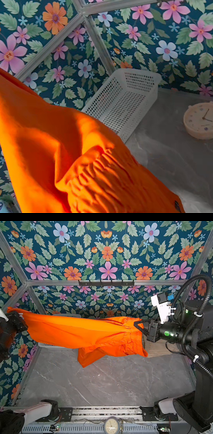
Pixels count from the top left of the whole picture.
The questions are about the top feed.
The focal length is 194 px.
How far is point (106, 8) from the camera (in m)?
0.76
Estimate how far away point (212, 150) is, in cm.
62.1
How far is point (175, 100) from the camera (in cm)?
81.3
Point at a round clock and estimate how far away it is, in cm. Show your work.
Position in the image: (204, 120)
Edge pixels: (202, 102), (206, 139)
Span in pixels = sqrt((206 - 202)**2 + (139 - 102)**2) = 37 px
Real span ~ 12.9 cm
Distance = focal length * real span / span in pixels = 194 * 12.9 / 37 = 67.6 cm
